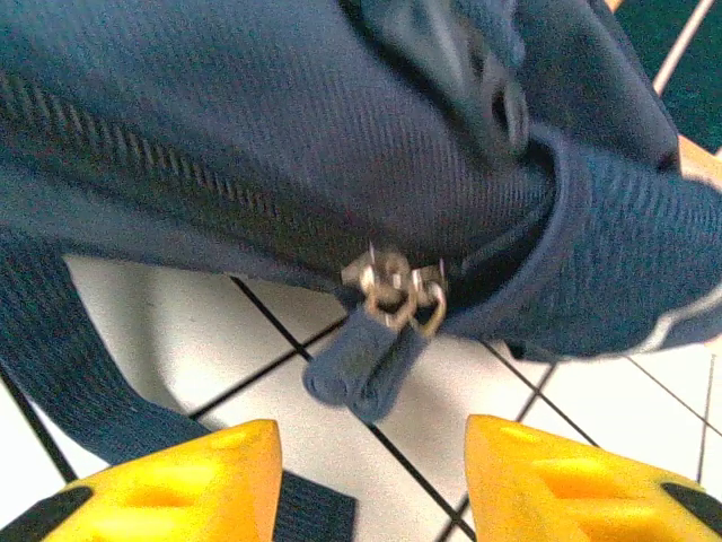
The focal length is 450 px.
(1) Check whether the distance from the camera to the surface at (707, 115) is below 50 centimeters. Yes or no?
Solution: yes
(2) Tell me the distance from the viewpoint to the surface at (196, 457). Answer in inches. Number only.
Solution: 2.9
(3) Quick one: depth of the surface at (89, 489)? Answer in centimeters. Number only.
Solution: 6.4
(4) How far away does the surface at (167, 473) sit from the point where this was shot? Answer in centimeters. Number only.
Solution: 7.1
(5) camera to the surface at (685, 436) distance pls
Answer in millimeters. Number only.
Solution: 280
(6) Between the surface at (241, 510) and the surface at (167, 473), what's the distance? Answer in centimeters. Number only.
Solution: 1.4
